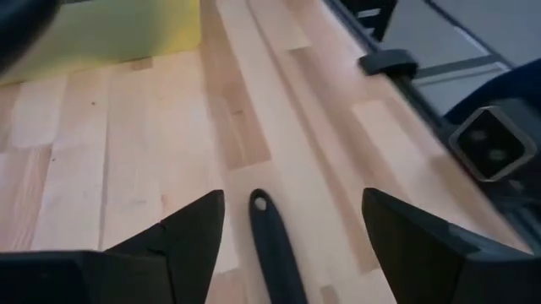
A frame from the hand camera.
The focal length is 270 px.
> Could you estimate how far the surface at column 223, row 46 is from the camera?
About 36.0 centimetres.
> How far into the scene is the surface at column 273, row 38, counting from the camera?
Its depth is about 37.0 centimetres.
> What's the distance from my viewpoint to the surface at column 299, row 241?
It's roughly 20.2 centimetres from the lens.
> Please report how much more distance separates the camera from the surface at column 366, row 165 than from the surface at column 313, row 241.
4.1 centimetres farther.
